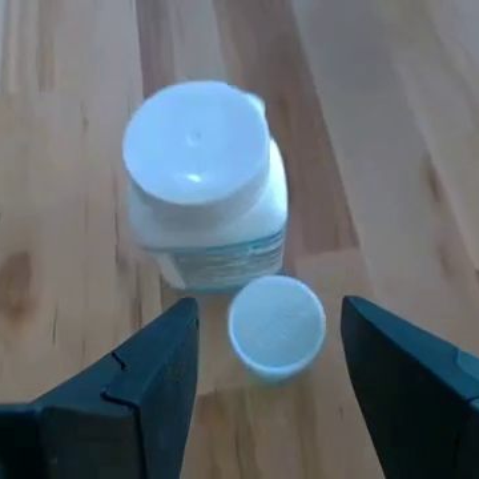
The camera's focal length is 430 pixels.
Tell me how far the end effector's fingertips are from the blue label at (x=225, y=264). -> 0.041 m
